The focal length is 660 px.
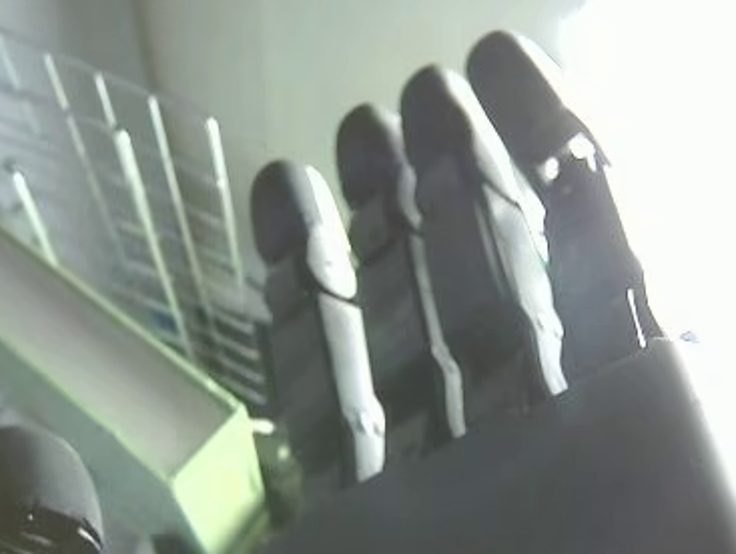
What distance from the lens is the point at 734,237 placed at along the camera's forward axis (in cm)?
47.6

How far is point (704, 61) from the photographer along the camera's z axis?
15.67 inches

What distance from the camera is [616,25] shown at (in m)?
0.399

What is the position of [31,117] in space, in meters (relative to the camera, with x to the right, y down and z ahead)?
(-0.196, -0.092, 0.411)

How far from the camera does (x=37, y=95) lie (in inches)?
16.16

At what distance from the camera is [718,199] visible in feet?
1.503

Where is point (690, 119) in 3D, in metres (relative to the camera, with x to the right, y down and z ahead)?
(0.208, -0.101, 0.425)

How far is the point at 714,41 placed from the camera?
15.31 inches

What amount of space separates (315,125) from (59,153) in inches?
6.82

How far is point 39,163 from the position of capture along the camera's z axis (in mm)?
428

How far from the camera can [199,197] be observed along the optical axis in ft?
1.868

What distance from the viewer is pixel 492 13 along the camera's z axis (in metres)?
0.417

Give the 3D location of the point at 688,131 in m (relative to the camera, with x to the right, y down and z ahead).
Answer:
(0.210, -0.095, 0.430)
